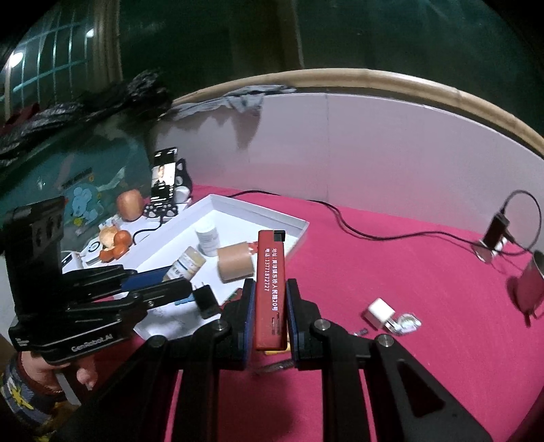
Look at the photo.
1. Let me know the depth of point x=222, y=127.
Around 46.6 centimeters
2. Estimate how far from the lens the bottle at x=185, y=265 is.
Around 15.9 centimeters
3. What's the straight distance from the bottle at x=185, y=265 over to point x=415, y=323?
Around 27.2 centimeters
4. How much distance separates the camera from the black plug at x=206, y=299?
Around 26.5 centimeters
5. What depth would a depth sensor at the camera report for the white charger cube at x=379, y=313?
Around 21.2 centimeters
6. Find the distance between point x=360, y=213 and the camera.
Around 42.8 centimeters
